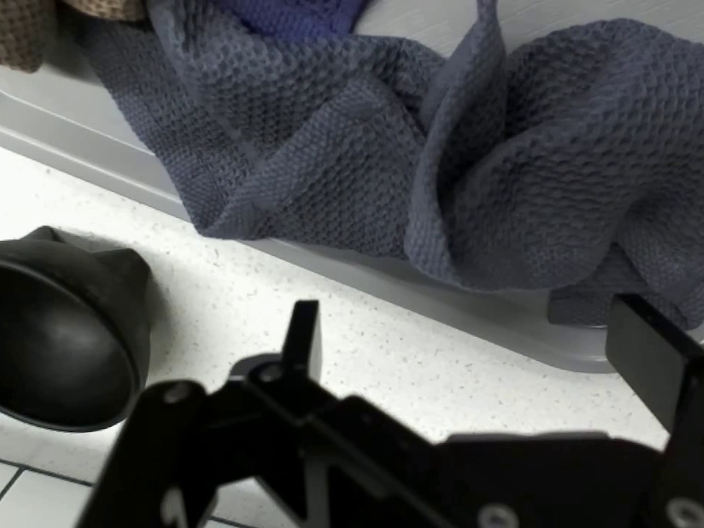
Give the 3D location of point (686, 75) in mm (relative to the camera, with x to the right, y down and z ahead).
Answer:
(111, -62, 175)

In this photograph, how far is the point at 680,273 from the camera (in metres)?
0.234

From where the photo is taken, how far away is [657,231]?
227mm

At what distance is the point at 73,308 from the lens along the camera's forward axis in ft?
1.065

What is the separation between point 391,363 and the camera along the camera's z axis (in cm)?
32.7

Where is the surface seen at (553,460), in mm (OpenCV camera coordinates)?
(32, 32, 86)

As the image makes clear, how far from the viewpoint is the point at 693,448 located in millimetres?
80

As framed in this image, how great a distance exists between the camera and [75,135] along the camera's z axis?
0.879ft

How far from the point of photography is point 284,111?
0.721 ft

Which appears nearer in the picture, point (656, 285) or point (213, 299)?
point (656, 285)

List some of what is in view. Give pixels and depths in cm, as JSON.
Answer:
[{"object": "dark grey waffle cloth", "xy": [301, 154], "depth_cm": 21.2}, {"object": "small black bowl", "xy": [28, 338], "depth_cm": 33.1}]

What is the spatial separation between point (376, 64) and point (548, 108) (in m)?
0.069

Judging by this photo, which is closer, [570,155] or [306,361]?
[306,361]

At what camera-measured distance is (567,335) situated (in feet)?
0.920

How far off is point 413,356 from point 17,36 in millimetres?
244

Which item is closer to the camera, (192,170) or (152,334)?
(192,170)

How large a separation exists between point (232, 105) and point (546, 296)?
7.11 inches

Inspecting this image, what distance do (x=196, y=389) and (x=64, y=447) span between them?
16.08 inches
